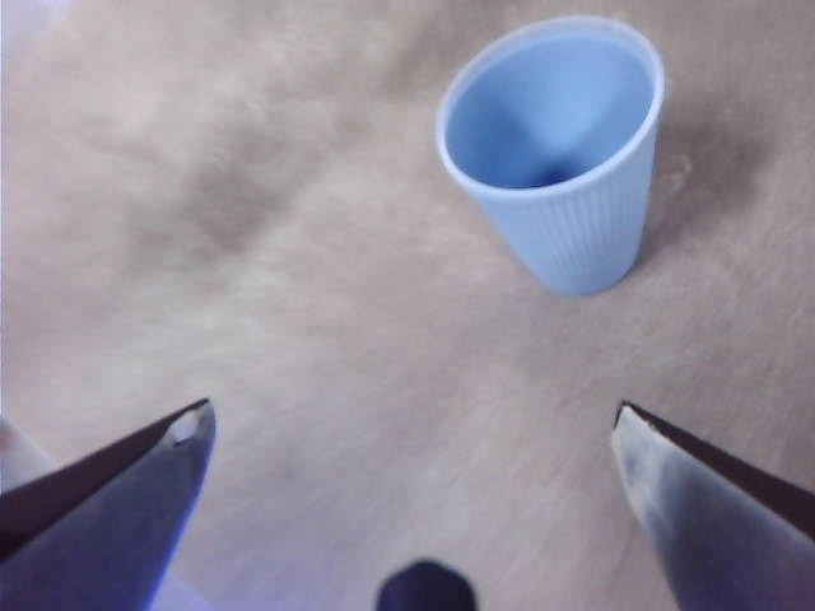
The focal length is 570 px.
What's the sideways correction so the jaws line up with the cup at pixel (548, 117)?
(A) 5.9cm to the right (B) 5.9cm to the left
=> (A)
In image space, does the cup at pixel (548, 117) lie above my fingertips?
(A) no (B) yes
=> (B)
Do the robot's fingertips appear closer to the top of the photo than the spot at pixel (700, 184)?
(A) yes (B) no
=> (B)
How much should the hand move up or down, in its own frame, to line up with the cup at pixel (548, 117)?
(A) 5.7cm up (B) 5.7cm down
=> (A)
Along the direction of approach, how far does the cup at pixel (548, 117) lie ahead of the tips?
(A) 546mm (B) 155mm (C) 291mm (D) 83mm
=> (B)
